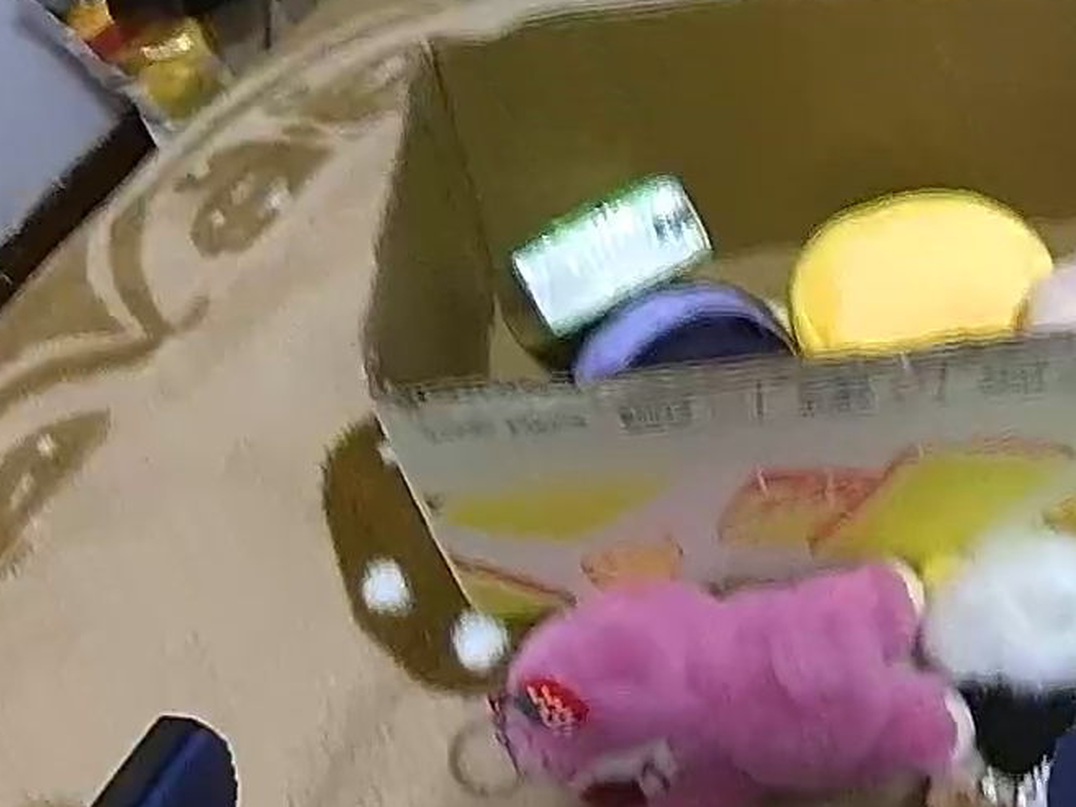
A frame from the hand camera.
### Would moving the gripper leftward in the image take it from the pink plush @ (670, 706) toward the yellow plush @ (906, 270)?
no

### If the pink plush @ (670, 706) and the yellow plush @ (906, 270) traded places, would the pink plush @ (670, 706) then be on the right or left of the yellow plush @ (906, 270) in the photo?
right

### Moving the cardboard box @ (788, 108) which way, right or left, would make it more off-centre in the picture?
right

